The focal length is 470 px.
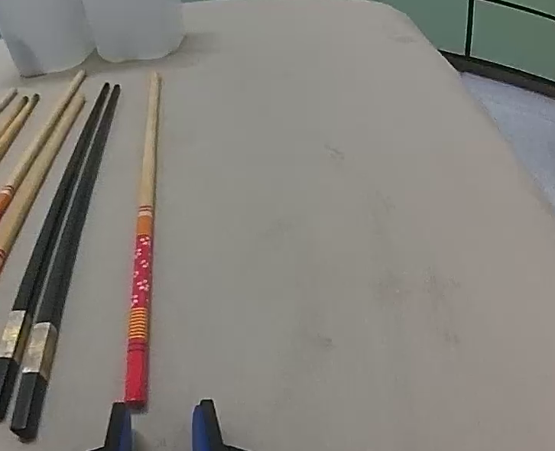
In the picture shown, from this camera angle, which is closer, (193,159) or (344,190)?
(344,190)

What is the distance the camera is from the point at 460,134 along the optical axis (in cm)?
23.3

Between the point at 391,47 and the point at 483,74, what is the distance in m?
1.430

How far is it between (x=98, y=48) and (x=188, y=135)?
0.160m

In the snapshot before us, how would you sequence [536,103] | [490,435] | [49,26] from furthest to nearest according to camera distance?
[536,103] → [49,26] → [490,435]

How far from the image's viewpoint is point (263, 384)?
13.0 centimetres

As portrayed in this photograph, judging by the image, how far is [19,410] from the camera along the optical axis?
4.52 inches

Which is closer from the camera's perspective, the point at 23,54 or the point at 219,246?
the point at 219,246

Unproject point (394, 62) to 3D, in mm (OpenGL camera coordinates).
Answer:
(84, 111, -302)

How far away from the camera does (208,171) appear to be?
209 millimetres

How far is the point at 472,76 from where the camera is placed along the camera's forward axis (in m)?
1.517

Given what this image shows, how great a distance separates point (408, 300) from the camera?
0.499ft

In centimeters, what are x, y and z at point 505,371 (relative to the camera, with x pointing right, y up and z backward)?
(7.4, -4.2, -13.1)

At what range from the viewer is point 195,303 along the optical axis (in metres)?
0.152

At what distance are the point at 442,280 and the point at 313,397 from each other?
0.213ft

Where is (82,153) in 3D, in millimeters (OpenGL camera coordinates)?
(-99, 40, -228)

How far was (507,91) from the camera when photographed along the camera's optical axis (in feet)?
4.746

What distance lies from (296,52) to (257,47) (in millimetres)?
30

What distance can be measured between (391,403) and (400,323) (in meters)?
0.029

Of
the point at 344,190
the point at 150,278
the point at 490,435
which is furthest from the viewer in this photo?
the point at 344,190

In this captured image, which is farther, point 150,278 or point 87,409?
point 150,278

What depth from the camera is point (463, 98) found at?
26.5 centimetres

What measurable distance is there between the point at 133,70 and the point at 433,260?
0.248 metres
